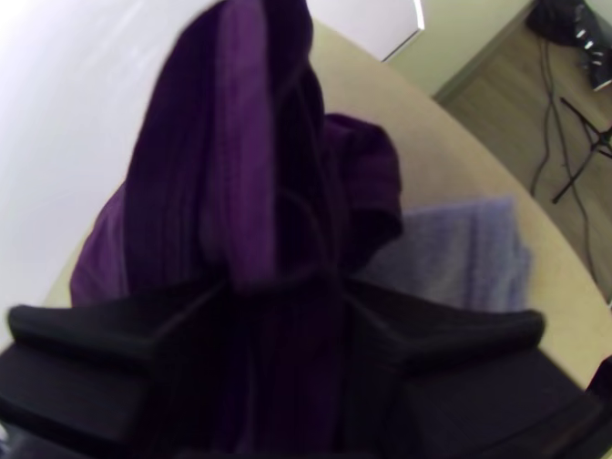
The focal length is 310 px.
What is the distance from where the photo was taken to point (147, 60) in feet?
1.086

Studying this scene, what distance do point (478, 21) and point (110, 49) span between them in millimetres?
993

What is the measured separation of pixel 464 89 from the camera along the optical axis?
101.8 cm

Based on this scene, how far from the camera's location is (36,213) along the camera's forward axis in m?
0.391

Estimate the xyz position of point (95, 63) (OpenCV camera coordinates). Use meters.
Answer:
(-0.264, -0.205, 0.286)

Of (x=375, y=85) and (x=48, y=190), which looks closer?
(x=375, y=85)

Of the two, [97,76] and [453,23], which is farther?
[453,23]

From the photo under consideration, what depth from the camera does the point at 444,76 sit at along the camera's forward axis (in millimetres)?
879

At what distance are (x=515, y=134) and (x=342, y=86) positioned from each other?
3.456ft

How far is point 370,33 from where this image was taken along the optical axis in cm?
53.5

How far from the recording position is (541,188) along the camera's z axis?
0.880 m

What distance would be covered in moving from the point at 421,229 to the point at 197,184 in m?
0.111

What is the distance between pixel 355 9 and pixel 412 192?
0.451 m

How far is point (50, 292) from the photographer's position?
1.260 feet

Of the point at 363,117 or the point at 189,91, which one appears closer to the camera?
the point at 189,91

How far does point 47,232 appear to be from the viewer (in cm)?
43.6

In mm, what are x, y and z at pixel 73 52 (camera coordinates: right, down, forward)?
(-280, -209, 254)
